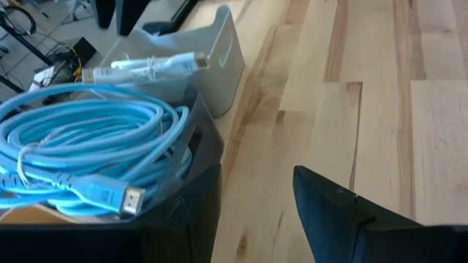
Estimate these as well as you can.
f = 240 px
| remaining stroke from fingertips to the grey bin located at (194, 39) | 29.5 cm |
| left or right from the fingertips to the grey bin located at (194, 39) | left |
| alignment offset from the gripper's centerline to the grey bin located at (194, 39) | left: 7.6 cm, up: 6.9 cm |
